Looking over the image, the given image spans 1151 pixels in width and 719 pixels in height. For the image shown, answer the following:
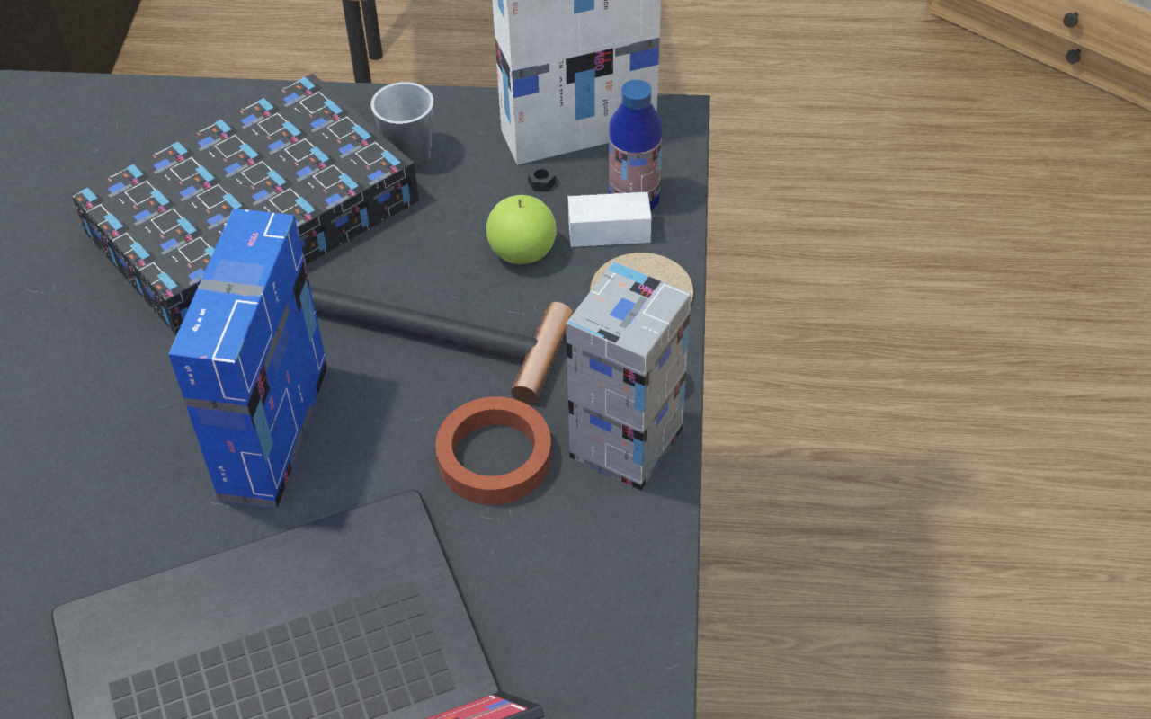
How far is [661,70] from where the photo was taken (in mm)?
3017

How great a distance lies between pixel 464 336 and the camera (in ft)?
4.850

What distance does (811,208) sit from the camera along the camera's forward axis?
2767 mm

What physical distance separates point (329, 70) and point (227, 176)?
1.511 metres

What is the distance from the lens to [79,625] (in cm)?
129.2

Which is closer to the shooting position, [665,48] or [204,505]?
[204,505]

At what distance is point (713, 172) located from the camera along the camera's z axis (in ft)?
9.286

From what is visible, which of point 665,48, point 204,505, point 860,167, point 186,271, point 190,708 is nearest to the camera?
point 190,708

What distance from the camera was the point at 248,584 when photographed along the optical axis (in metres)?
1.315

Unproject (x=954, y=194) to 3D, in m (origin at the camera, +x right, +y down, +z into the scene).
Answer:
(0.690, -0.300, 2.784)

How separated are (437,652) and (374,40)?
1.967m

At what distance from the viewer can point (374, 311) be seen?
4.912ft

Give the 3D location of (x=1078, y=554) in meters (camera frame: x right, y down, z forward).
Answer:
(0.754, 0.292, 2.292)

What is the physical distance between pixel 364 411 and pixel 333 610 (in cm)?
22.4

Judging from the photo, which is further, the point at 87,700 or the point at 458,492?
the point at 458,492

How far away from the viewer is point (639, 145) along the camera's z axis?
153.5 cm

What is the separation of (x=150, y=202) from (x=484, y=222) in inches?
13.39
